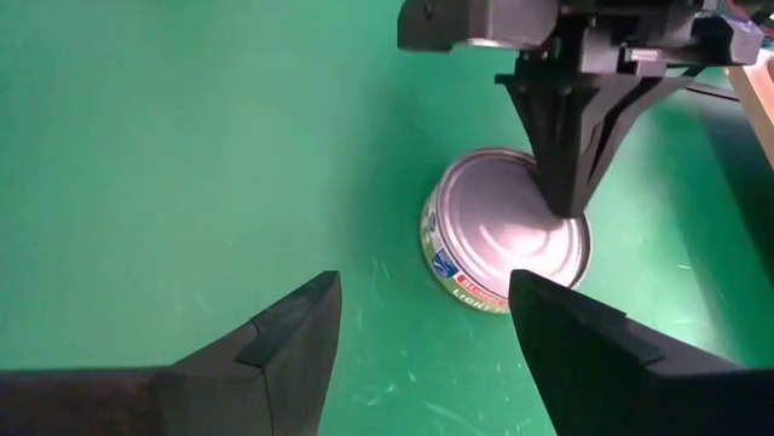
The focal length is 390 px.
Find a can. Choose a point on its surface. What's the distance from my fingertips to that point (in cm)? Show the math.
Where the fingertips would meet: pixel (431, 285), depth ≈ 10.9 cm
Can: pixel (492, 231), depth ≈ 19.6 cm
Ahead = object depth - fingertip depth = 19.6 - 10.9 = 8.7 cm
Right of the fingertips ≈ 3.9 cm
Down from the fingertips ≈ -1.2 cm
Total distance = √(ahead² + right² + down²) = √(8.7² + 3.9² + (-1.2)²) = 9.6 cm
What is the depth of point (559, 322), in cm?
8.0
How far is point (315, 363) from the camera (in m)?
0.081
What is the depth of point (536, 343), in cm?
9.0
